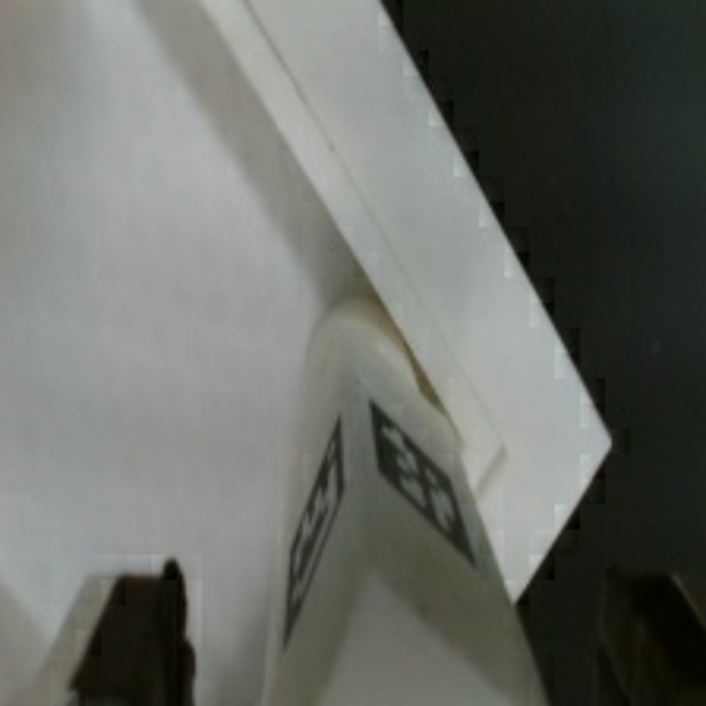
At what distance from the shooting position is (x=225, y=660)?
0.169m

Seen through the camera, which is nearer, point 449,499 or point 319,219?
point 449,499

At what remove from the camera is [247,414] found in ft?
0.510

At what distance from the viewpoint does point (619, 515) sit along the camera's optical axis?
170 millimetres

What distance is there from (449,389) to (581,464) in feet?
0.127

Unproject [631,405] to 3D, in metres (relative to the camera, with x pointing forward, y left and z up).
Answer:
(0.164, -0.090, -0.011)

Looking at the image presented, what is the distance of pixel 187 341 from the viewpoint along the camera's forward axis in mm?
150

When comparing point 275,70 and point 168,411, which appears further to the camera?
point 168,411

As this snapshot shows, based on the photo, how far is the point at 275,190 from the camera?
0.145 m

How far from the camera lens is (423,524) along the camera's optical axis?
0.263 feet

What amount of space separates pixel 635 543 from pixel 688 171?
71 millimetres

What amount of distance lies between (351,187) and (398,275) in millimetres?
17

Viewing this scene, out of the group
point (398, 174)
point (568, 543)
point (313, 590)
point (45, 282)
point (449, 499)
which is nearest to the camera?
point (313, 590)

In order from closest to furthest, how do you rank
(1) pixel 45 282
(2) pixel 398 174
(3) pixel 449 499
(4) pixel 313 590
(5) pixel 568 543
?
(4) pixel 313 590
(3) pixel 449 499
(2) pixel 398 174
(1) pixel 45 282
(5) pixel 568 543

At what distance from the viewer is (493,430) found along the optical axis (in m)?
0.130

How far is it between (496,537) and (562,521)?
0.018m

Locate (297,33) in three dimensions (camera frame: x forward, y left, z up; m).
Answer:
(0.112, 0.014, 0.040)

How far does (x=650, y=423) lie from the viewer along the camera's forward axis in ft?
0.543

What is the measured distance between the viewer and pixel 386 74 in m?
0.114

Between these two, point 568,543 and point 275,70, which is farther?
point 568,543

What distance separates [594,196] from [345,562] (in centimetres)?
11.9

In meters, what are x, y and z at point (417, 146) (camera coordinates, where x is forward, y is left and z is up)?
(0.117, -0.014, 0.027)

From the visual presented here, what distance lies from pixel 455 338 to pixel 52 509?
0.419ft
